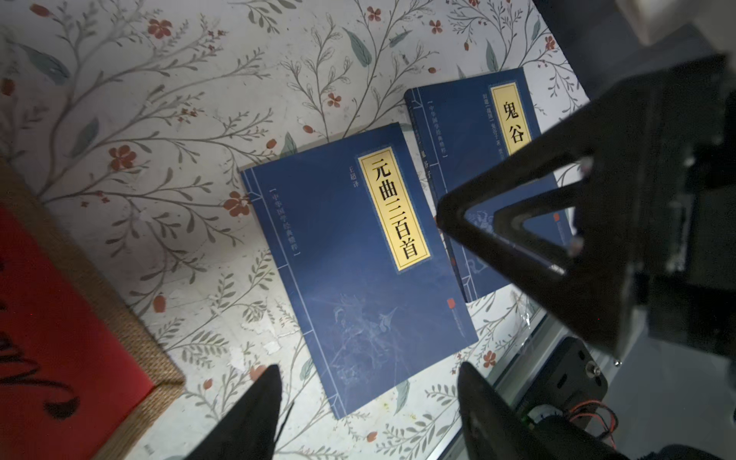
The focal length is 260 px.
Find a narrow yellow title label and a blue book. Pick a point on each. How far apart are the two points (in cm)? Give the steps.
Narrow yellow title label: pixel (379, 166), depth ≈ 21.1 cm
Blue book: pixel (341, 206), depth ≈ 20.1 cm
Offset in the image plane ≈ 4.4 cm
Depth offset = 21.1 - 20.1 = 1.0 cm
Total distance = √(offset in the image plane² + depth offset²) = √(4.4² + 1.0²) = 4.5 cm
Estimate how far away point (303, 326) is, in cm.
18.8
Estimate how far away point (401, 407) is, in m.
0.216
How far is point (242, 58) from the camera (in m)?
0.195
